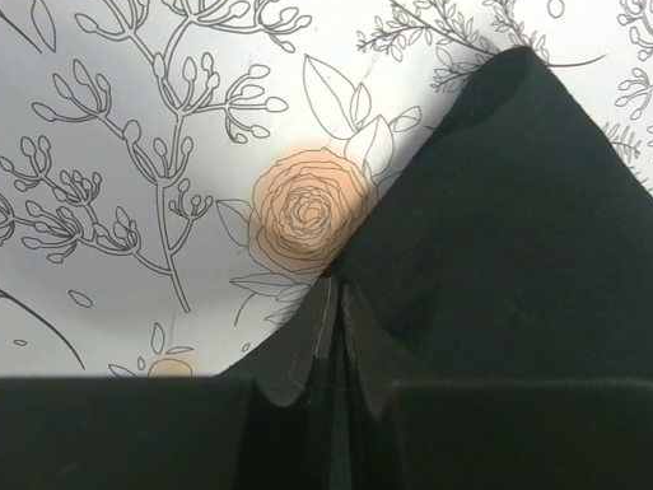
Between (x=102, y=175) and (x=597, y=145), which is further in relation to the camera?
(x=597, y=145)

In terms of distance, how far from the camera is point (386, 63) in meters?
0.139

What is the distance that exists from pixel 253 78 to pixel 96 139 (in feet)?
0.139

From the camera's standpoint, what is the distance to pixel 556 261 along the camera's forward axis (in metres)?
0.181

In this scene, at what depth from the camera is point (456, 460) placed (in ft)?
0.100

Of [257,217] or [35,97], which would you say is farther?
[257,217]

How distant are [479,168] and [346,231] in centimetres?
4.6

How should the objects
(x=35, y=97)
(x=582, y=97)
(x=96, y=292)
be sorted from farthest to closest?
1. (x=582, y=97)
2. (x=96, y=292)
3. (x=35, y=97)

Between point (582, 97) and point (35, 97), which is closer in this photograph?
point (35, 97)

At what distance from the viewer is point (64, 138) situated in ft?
0.400

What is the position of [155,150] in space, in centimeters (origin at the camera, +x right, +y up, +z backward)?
(-4.4, 2.4, -12.9)

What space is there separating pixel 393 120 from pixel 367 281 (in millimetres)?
51

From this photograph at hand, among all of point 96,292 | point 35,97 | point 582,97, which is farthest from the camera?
point 582,97

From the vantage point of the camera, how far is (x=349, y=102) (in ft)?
0.459

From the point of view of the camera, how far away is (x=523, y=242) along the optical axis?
0.173m

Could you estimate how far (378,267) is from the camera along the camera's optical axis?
15.9cm

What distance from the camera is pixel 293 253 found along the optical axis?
15.2 centimetres

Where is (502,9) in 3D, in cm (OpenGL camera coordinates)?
(5.2, 7.0, -14.3)

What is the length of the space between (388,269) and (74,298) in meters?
0.092

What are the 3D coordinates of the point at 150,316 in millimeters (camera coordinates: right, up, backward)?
(-50, -20, -145)

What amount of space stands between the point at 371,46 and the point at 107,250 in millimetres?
90

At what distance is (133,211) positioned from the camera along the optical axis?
0.437 feet

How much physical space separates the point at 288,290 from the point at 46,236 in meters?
0.068
